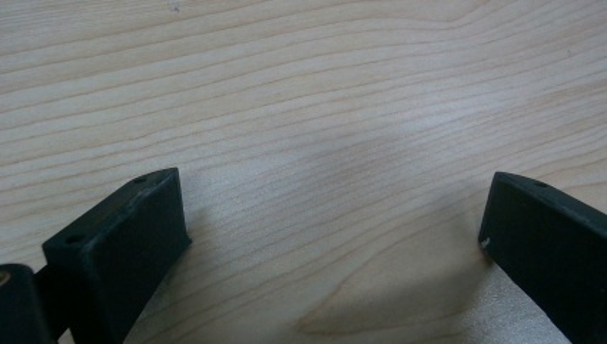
Query: How much larger is the depth of the point at [219, 204] than that of the point at [556, 199]? Roughly is fine.
Result: 4 centimeters
Query: Range to the point at [105, 68]? Roughly is fine.
Result: 12 centimeters
Query: the depth at the point at [384, 126]? Roughly is fine.
Result: 11 centimeters
Query: In this picture, how far from the camera is the point at [408, 327]? Roughly is fine.
Result: 9 centimeters
Query: distance camera the point at [308, 250]
Roughly is fine.
Result: 10 centimeters
Query: how far away is the point at [294, 49] from the camera in this shot
Roughly is fine.
Result: 13 centimeters
